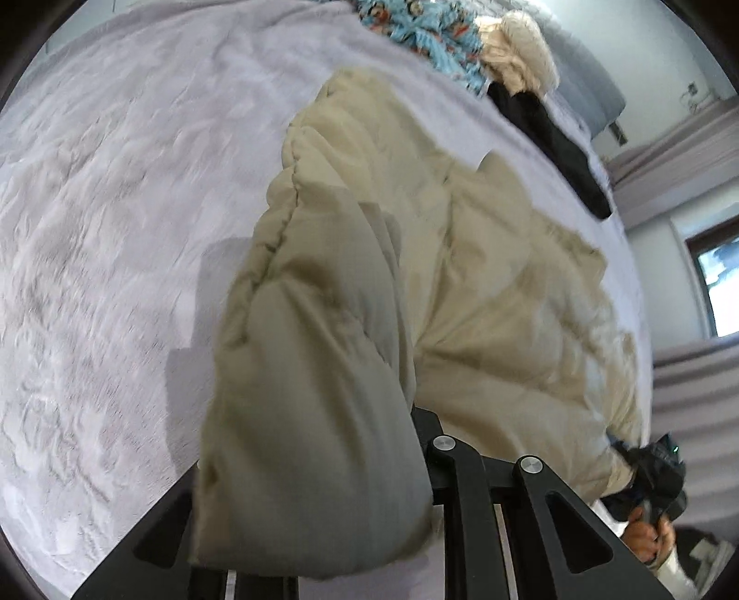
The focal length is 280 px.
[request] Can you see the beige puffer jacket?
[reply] Yep.
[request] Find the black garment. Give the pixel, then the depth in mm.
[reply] <554, 138>, 517 mm
